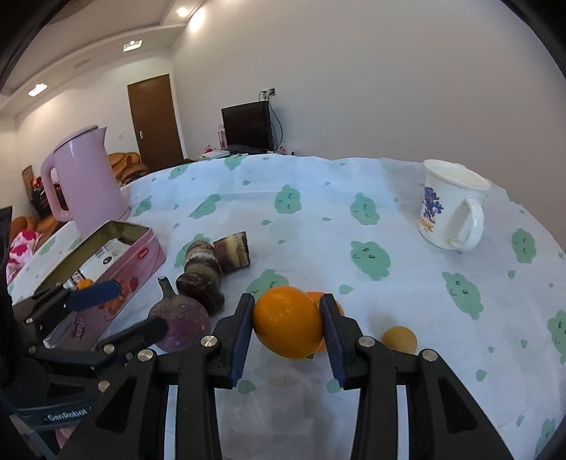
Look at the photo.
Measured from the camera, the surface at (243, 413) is 11.2 cm away.
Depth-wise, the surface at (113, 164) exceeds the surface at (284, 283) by 239.5 cm.
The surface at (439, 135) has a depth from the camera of 80.7 cm.
